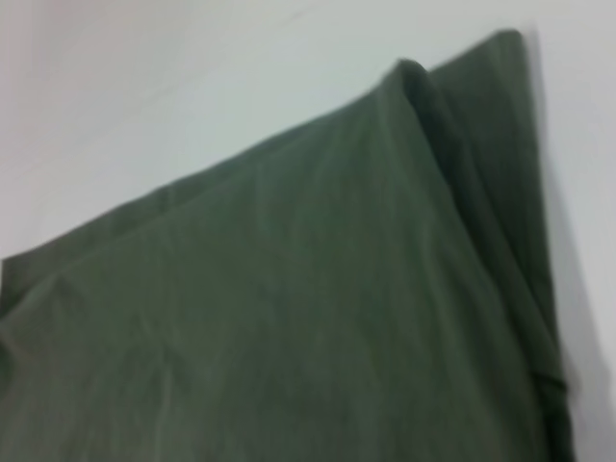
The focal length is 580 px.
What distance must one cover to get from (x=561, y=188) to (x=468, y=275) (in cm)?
5.4

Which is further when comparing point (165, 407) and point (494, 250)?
point (165, 407)

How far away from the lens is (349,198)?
1.048 ft

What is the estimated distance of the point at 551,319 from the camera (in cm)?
23.9

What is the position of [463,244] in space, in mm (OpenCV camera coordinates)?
(69, 5, 269)

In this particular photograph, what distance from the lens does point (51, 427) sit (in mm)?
436

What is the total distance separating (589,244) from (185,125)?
1.071 ft

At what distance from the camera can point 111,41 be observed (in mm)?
623

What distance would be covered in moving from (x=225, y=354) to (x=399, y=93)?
17.9cm

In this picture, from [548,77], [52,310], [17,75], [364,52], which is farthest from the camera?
[17,75]

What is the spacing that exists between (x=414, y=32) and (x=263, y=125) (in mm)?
119

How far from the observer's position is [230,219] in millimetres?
385

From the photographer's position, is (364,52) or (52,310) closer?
(364,52)

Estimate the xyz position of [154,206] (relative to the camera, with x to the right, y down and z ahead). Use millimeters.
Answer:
(-123, -20, 451)

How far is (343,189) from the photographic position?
0.325 m

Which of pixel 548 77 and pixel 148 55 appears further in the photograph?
pixel 148 55

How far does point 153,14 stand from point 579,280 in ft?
1.610

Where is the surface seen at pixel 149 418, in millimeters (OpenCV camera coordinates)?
(-103, 116, 368)

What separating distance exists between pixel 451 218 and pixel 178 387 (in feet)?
0.651

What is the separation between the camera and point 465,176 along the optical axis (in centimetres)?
28.2

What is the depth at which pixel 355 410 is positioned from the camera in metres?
0.274

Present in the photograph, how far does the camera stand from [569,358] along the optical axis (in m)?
0.228

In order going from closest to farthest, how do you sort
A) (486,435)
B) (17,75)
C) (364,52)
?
(486,435)
(364,52)
(17,75)
